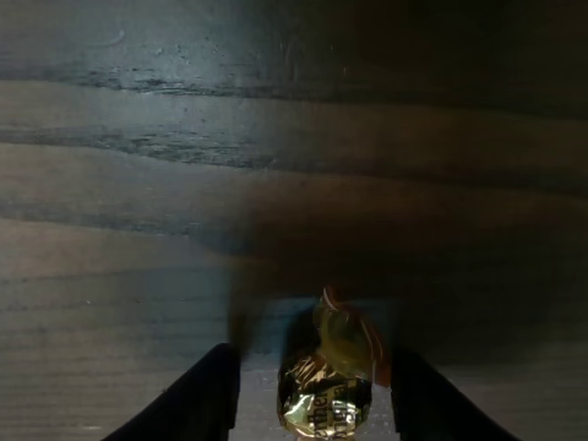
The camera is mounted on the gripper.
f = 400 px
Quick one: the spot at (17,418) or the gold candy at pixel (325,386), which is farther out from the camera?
the spot at (17,418)
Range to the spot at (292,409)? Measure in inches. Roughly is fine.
about 3 in
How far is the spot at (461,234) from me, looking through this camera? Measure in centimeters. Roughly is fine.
about 8 cm
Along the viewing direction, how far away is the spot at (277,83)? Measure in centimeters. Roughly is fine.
about 7 cm
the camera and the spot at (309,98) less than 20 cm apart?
yep
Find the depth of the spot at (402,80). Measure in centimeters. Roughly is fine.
about 7 cm
